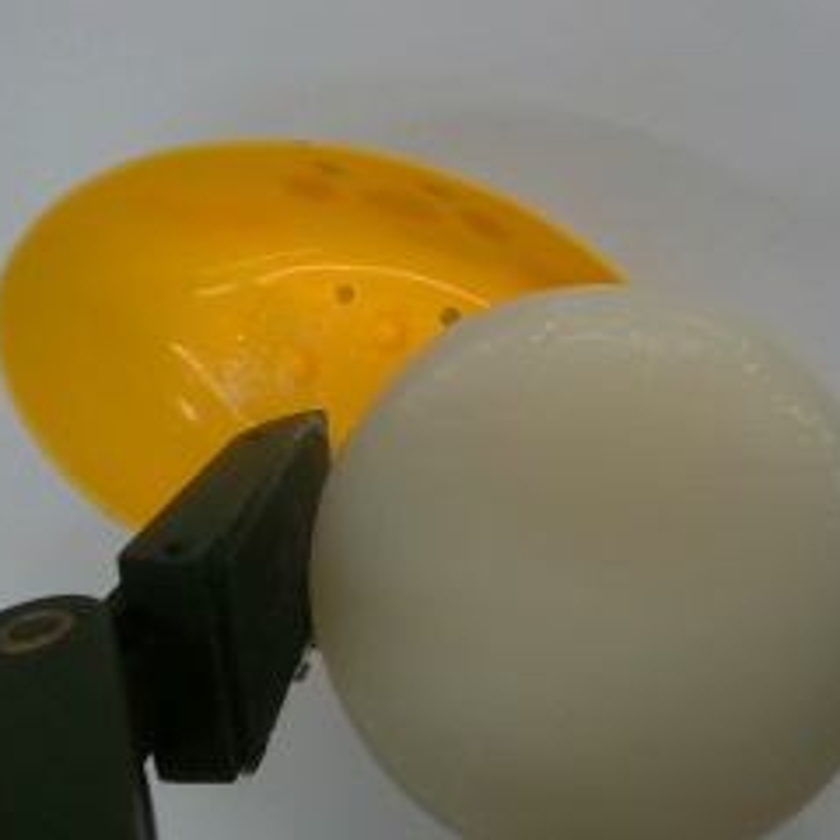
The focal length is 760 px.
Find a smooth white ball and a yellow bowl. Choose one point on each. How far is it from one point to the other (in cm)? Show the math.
Smooth white ball: at (607, 568), depth ~ 8.2 cm
Yellow bowl: at (236, 278), depth ~ 15.4 cm
Offset across the image ~ 8.1 cm
Depth offset = 15.4 - 8.2 = 7.2 cm
Distance = sqrt(offset across the image**2 + depth offset**2) = sqrt(8.1**2 + 7.2**2) = 10.8 cm
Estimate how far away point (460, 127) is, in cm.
17.9
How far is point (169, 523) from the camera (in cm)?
7.3
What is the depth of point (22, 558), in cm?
19.5
